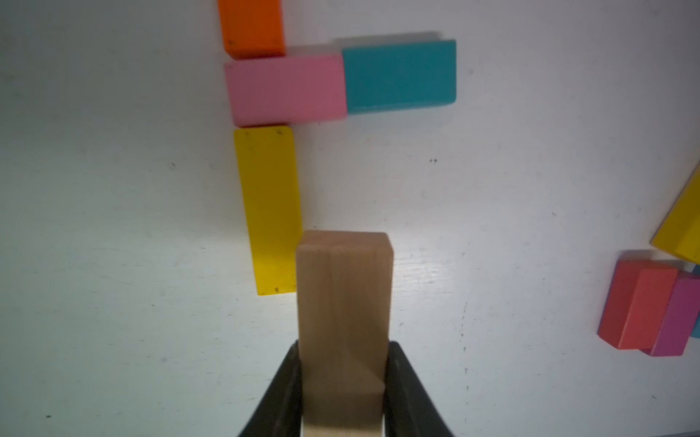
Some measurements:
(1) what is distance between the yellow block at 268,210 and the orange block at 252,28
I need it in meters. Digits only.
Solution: 0.084
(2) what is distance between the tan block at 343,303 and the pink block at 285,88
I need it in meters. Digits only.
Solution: 0.104
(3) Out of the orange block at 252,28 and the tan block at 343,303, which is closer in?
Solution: tan block
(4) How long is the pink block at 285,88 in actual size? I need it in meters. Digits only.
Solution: 0.059
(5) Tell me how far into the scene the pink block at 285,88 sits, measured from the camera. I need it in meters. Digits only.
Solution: 0.124
